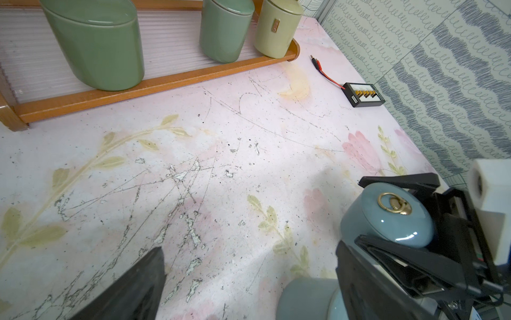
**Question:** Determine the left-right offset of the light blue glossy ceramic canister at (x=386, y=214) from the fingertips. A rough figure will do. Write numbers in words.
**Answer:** right by fifteen centimetres

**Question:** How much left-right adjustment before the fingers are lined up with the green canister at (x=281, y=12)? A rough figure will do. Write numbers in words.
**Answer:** right by five centimetres

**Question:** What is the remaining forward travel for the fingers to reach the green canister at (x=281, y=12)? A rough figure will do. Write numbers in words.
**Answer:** thirty-four centimetres

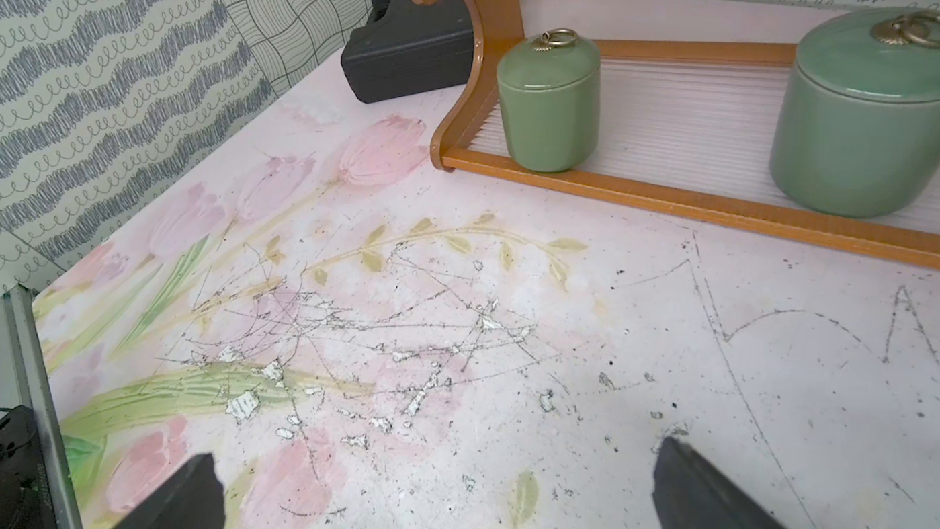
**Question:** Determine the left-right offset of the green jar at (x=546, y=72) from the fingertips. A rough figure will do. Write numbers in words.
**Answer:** right by seven centimetres

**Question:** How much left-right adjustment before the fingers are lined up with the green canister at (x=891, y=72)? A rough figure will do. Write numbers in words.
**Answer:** right by twenty-two centimetres

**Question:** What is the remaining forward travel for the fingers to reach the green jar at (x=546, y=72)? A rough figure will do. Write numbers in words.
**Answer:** twenty-six centimetres

